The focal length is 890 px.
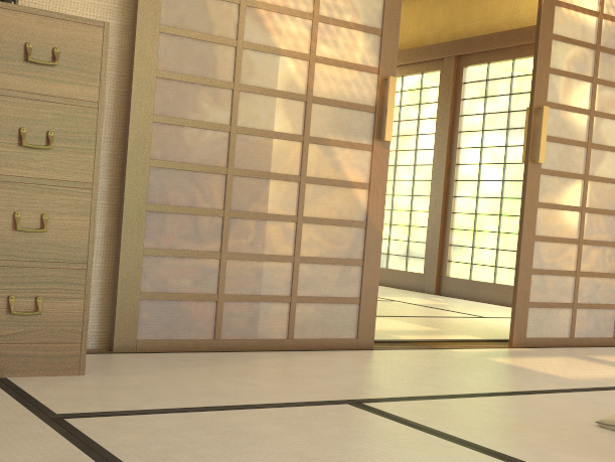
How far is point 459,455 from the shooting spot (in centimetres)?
233

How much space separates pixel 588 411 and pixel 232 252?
62.2 inches

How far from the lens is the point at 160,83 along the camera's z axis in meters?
3.61

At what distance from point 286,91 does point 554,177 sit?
1.76 meters

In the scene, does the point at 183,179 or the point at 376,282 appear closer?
the point at 183,179

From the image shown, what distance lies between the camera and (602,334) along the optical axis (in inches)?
205

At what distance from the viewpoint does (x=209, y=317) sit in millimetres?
3791

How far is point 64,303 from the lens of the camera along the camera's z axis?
2.94 metres

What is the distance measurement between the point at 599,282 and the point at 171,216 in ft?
8.89

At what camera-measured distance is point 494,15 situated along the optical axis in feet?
26.3

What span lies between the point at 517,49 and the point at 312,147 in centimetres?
429

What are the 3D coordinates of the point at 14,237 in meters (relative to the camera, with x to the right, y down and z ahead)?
(-0.94, 0.02, 2.84)

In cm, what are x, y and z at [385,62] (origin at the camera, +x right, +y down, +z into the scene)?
(36, -79, 422)

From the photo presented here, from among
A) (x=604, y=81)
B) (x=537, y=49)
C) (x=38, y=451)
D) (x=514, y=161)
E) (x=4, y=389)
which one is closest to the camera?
(x=38, y=451)

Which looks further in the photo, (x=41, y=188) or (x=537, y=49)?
(x=537, y=49)

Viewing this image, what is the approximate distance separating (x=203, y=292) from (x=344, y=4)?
1463mm

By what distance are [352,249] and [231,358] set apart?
2.94ft

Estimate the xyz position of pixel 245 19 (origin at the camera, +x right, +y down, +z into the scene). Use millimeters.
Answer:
(-267, -899, 3812)

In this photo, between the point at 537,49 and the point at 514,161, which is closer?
the point at 537,49

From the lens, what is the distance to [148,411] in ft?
8.32

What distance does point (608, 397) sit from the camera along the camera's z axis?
3434 millimetres

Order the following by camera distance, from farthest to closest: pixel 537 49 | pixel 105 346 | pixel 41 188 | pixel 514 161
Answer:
pixel 514 161 > pixel 537 49 > pixel 105 346 > pixel 41 188

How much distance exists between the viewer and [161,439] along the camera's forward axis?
87.9 inches
